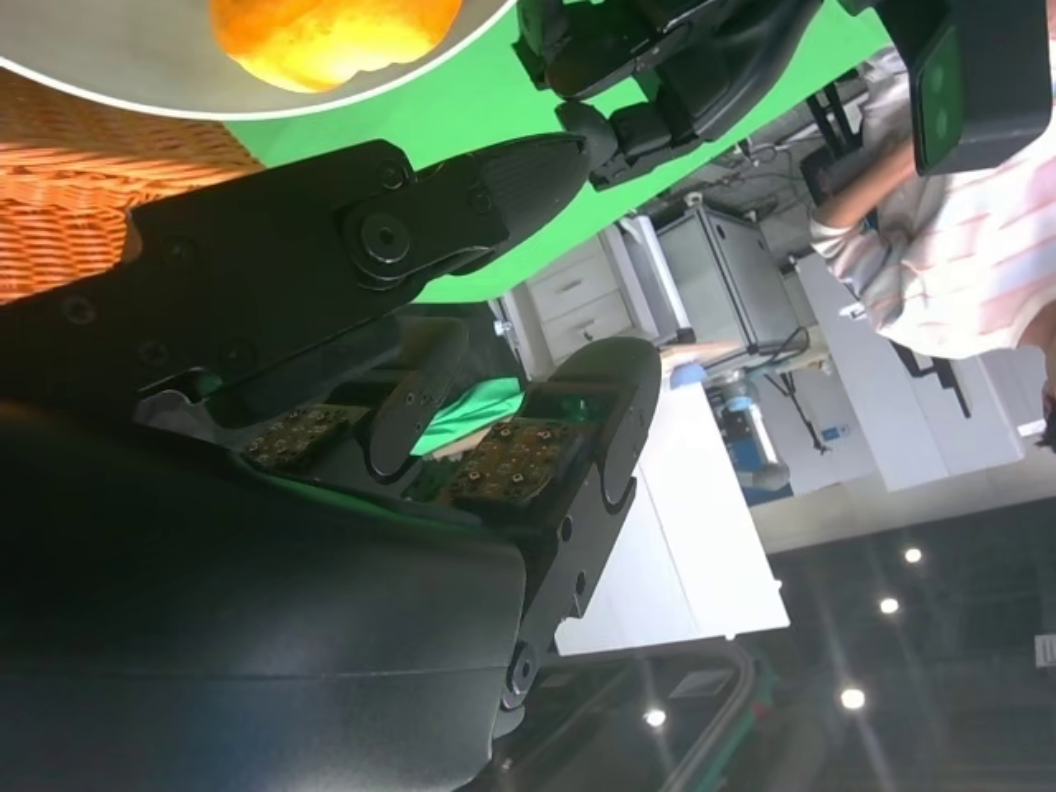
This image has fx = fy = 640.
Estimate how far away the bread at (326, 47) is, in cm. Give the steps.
Physical span ~ 7.1 cm
Edge pixels: (220, 47), (436, 47)
Span in pixels = 436 - 220 = 216 px
Depth = focal length * physical span / span in pixels = 640 * 7.1 / 216 = 21.0 cm
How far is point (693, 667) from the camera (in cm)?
499.5
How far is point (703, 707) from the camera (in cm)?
427.0
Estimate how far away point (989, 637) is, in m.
3.831
